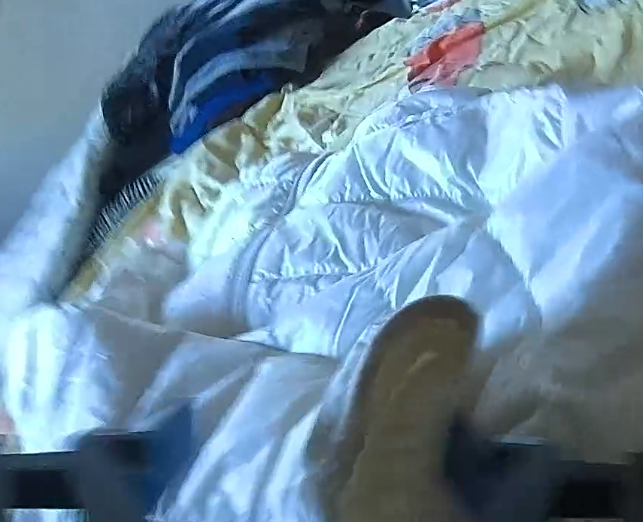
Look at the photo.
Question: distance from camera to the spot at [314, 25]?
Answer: 69.8 cm.

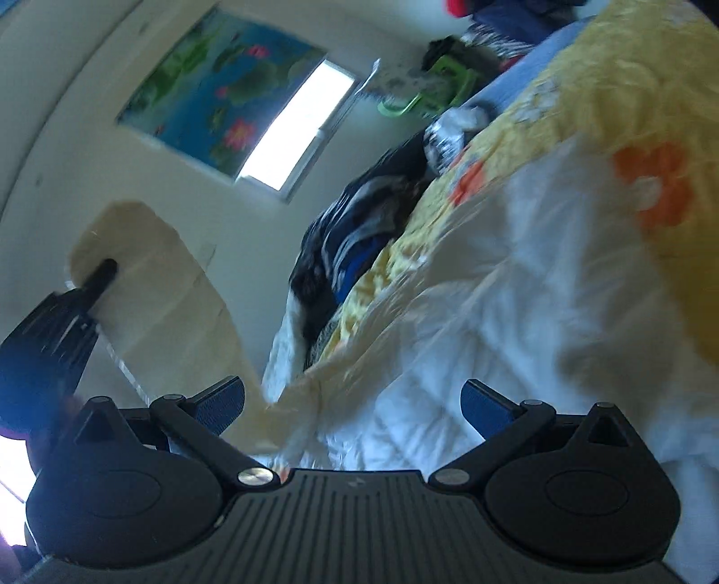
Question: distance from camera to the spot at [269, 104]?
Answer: 193.0 cm.

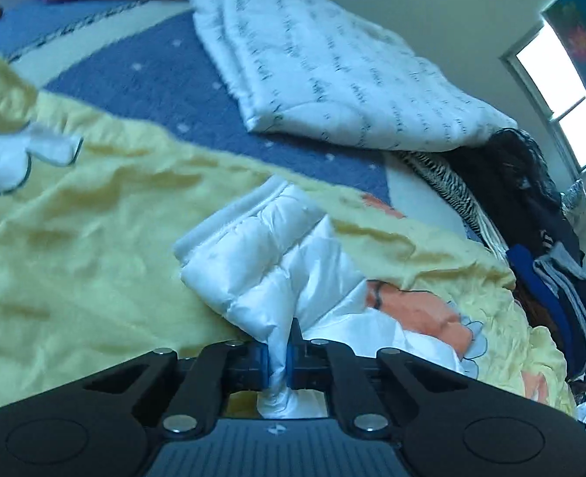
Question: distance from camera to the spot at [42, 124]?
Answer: 13.3 cm.

